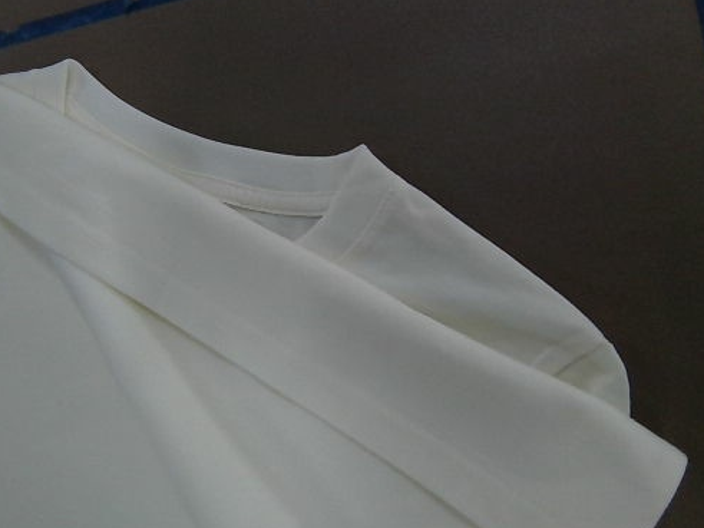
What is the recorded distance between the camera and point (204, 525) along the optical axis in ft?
0.93

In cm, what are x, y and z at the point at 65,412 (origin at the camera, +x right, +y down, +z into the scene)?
(-13.4, 7.0, 30.7)

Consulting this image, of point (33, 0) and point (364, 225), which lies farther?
point (33, 0)

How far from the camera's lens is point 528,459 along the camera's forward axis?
0.864 feet

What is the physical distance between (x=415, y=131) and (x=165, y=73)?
13.0 centimetres

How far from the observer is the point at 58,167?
0.31 metres

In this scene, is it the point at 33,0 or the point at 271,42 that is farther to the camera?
the point at 33,0

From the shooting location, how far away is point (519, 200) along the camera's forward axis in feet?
0.97

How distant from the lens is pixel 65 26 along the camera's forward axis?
13.59 inches

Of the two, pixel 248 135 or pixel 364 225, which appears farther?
pixel 248 135

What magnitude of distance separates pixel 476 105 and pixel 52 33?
226 millimetres

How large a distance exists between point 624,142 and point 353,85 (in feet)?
0.40

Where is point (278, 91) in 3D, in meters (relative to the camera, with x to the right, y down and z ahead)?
(-0.035, -0.084, 0.319)

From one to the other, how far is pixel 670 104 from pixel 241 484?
24.3 centimetres

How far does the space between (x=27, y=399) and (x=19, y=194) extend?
0.322ft

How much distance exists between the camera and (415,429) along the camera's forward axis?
0.27 meters

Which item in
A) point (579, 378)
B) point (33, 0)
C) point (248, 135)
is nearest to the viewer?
point (579, 378)

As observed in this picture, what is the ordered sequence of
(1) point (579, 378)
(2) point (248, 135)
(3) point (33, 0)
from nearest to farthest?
(1) point (579, 378), (2) point (248, 135), (3) point (33, 0)

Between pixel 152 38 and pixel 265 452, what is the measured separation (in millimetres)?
213

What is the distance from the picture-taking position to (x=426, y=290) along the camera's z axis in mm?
283

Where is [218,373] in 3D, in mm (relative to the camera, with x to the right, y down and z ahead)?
(-59, 48, 292)

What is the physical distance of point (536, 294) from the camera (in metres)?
0.28

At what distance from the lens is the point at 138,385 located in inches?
11.59
